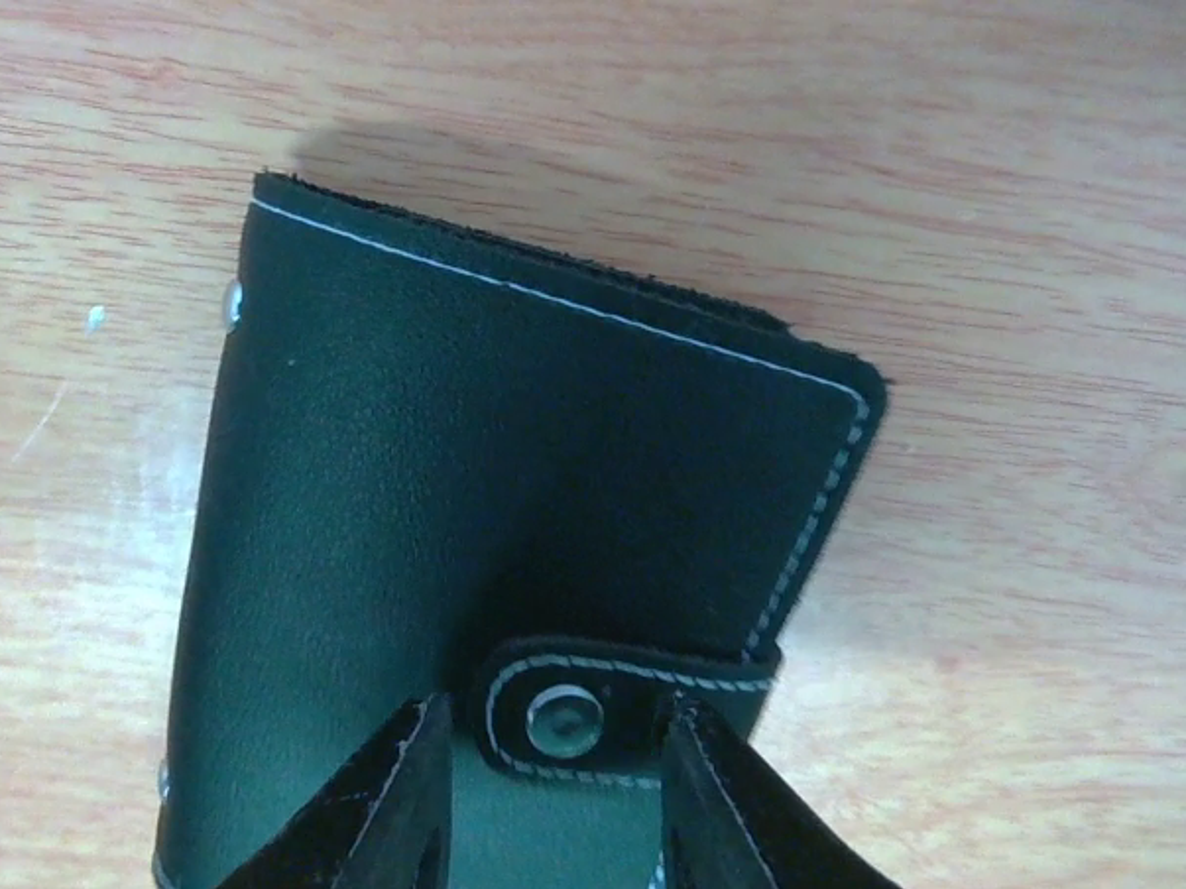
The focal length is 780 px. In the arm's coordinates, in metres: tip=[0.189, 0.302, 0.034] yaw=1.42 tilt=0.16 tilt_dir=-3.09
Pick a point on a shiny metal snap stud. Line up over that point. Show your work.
Shiny metal snap stud: at (563, 716)
Where the gripper would land: (556, 733)
Offset right in the picture ≈ 0.001 m
Offset up in the picture ≈ 0.002 m
Picture right, in the arm's axes = (cos(yaw), sin(yaw)) = (cos(1.42), sin(1.42)) = (0.150, 0.989)
Picture up, in the arm's axes = (-sin(yaw), cos(yaw)) = (-0.989, 0.150)
Move = offset right * picture right + offset up * picture up = 0.001 * (0.150, 0.989) + 0.002 * (-0.989, 0.150) = (-0.002, 0.001) m
Goal = tip + move = (0.189, 0.302) + (-0.002, 0.001) = (0.187, 0.303) m
Distance to move = sqrt((-0.002)^2 + 0.001^2) = 0.002 m
Lined up to begin with (within 0.02 m)? 0.002 < 0.02, so yes
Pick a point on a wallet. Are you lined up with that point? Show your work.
Wallet: at (532, 482)
Where the gripper would land: (556, 733)
Offset right in the picture ≈ -0.003 m
Offset up in the picture ≈ 0.031 m
Picture right, in the arm's axes = (cos(yaw), sin(yaw)) = (cos(1.42), sin(1.42)) = (0.150, 0.989)
Picture up, in the arm's axes = (-sin(yaw), cos(yaw)) = (-0.989, 0.150)
Move = offset right * picture right + offset up * picture up = -0.003 * (0.150, 0.989) + 0.031 * (-0.989, 0.150) = (-0.031, 0.002) m
Goal = tip + move = (0.189, 0.302) + (-0.031, 0.002) = (0.158, 0.304) m
Distance to move = sqrt((-0.031)^2 + 0.002^2) = 0.031 m
Lined up (within 0.02 m)? 0.031 >= 0.02, so no
